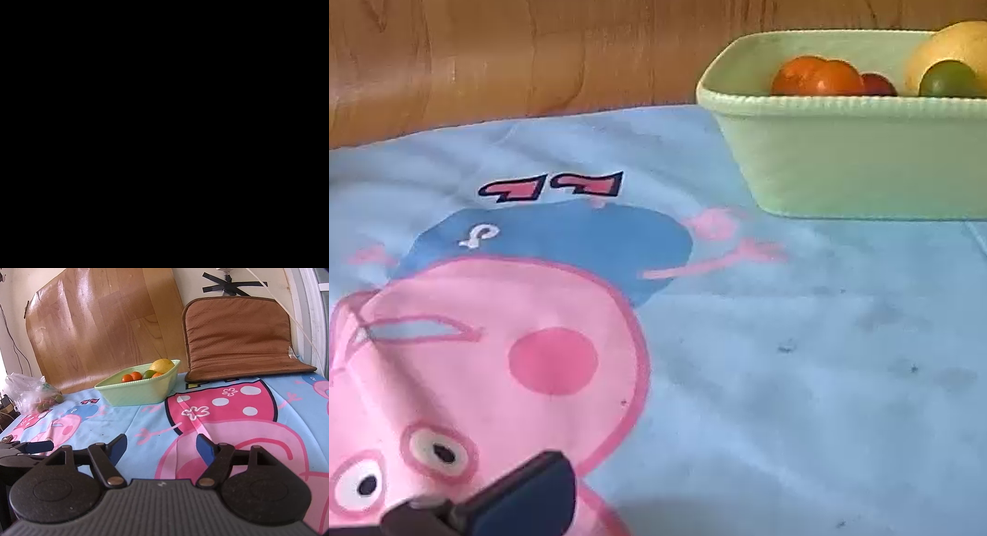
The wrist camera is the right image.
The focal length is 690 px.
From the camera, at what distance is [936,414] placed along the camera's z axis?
0.167m

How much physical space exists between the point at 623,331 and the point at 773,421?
0.210 feet

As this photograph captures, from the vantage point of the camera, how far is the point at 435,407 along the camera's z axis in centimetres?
19.9

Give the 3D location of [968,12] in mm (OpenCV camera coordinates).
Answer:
(216, -189, 438)

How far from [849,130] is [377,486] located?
0.631 ft

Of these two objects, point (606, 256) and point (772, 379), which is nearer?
point (772, 379)

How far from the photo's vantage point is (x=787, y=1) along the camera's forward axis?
456mm

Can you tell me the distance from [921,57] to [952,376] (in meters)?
0.204

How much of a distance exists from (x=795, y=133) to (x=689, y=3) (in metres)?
0.263

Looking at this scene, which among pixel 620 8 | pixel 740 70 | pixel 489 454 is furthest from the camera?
pixel 620 8

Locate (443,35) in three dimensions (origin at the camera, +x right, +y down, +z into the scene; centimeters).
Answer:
(-17.1, -17.6, 49.5)

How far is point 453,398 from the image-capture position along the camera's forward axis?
0.667 ft

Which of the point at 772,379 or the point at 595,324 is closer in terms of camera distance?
the point at 772,379

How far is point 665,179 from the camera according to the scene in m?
0.325

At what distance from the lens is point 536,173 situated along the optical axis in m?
0.356

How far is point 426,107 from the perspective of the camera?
0.498 meters

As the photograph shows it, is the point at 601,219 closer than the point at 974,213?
No

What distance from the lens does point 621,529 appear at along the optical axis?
0.502ft

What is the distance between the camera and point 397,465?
0.568ft

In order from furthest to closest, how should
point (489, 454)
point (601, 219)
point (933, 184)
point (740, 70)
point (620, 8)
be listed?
point (620, 8), point (740, 70), point (601, 219), point (933, 184), point (489, 454)

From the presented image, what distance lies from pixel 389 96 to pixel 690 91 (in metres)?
0.241

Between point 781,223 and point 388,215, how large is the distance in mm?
200

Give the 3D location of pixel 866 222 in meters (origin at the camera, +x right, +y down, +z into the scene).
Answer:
(0.082, -0.019, 0.264)
